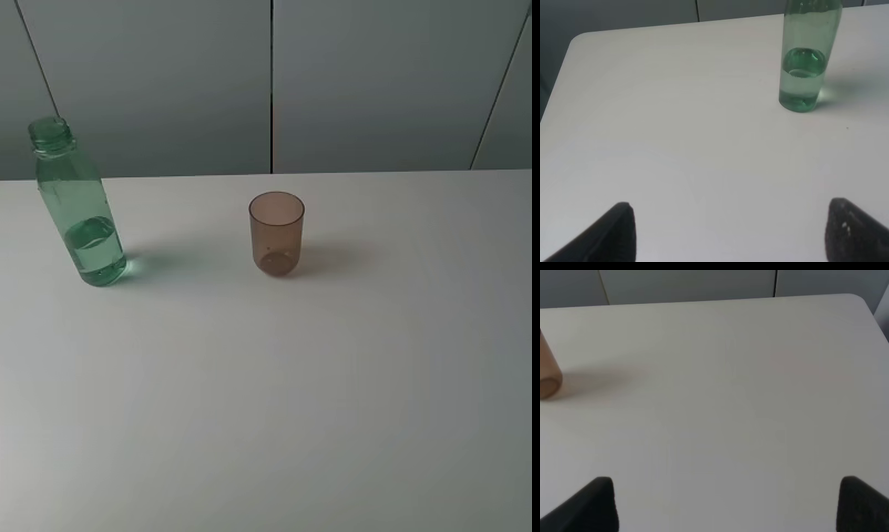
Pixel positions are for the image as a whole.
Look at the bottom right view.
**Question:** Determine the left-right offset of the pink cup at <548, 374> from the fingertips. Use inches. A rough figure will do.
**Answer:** Left: 10 inches.

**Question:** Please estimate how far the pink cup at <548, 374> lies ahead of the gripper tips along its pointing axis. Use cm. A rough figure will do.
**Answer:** Around 31 centimetres.

